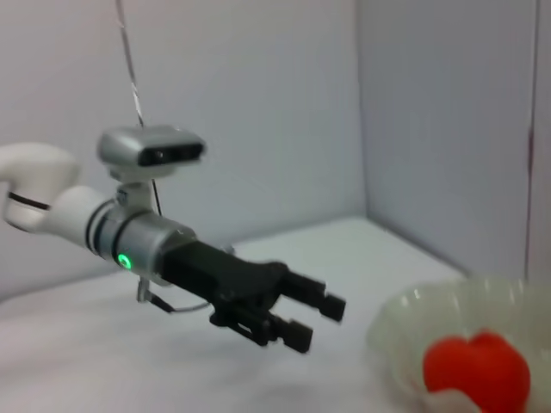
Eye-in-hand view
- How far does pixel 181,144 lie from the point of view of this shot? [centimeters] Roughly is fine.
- 46 cm.
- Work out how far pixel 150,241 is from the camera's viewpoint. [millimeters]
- It's roughly 445 mm from the lens.
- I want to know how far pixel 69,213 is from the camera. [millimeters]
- The depth is 475 mm.
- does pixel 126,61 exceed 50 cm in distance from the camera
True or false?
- True
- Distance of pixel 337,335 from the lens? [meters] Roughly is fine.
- Roughly 0.57 m from the viewpoint.
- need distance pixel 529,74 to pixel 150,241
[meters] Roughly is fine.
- They're about 0.39 m apart.
